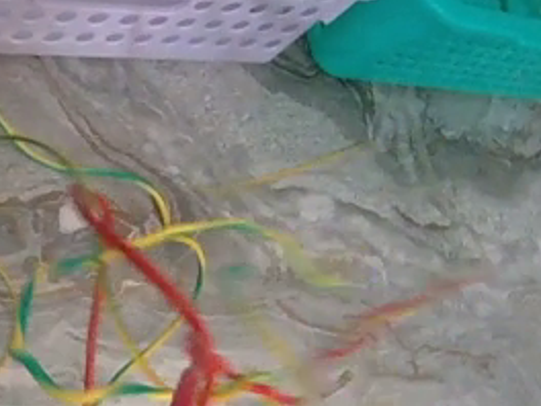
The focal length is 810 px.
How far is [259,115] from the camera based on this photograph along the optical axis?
42.9 centimetres

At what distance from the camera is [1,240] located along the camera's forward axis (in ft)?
1.052

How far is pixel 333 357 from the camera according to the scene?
1.296ft

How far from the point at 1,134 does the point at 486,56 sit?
253 mm

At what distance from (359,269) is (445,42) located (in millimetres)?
117

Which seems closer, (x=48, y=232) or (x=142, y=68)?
(x=48, y=232)

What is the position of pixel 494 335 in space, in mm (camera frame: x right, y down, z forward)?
(123, 75, 465)

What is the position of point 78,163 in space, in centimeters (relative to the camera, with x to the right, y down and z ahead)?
(-8.6, -1.8, 35.7)

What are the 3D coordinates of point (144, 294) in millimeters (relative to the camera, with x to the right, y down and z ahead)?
(-56, 40, 349)

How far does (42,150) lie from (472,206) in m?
0.263

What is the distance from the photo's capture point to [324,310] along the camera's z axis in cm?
40.3

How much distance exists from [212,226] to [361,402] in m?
0.113

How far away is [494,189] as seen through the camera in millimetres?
513

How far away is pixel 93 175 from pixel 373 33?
0.506 ft

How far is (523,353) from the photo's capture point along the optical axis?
0.472 meters

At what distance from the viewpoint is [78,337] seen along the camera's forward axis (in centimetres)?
32.4

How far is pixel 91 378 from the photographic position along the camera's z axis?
32.0 centimetres

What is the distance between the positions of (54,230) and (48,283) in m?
0.025

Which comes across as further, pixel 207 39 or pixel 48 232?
pixel 207 39

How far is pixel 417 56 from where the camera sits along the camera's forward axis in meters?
0.436
